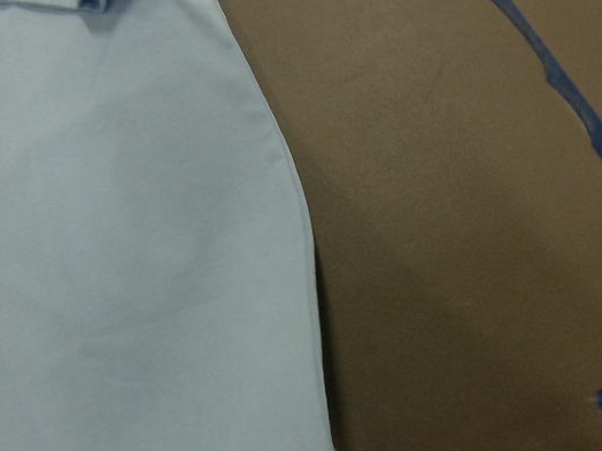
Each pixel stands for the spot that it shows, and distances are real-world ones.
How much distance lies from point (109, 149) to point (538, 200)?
0.239 metres

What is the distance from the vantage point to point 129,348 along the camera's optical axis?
0.268m

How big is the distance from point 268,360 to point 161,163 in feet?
0.436

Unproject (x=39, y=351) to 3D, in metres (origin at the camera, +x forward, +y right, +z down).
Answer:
(0.280, -0.140, 0.068)

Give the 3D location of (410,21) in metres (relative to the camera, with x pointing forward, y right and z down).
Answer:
(0.301, 0.061, -0.114)

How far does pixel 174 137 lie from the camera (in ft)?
1.022

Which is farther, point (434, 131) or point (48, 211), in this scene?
point (48, 211)

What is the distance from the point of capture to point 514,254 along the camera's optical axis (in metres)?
0.240

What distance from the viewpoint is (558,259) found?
0.234 meters

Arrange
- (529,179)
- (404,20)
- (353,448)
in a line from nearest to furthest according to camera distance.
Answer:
(353,448) < (529,179) < (404,20)

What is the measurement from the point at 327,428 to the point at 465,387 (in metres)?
0.062

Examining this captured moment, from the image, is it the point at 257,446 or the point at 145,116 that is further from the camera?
the point at 145,116

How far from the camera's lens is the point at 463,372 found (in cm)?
22.7

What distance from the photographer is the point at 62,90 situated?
349mm

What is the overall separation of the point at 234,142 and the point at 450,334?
15.4cm

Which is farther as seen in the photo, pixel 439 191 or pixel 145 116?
pixel 145 116

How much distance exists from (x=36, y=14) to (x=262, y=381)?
0.318 m

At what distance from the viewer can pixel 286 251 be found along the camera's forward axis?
0.267 metres

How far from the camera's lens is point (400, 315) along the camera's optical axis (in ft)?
0.794

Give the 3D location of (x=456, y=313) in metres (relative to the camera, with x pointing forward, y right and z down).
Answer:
(0.236, 0.069, 0.039)

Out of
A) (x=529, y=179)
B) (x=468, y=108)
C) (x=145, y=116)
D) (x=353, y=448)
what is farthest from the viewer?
(x=145, y=116)

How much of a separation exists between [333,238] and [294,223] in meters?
0.022

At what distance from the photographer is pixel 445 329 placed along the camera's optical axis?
235 mm
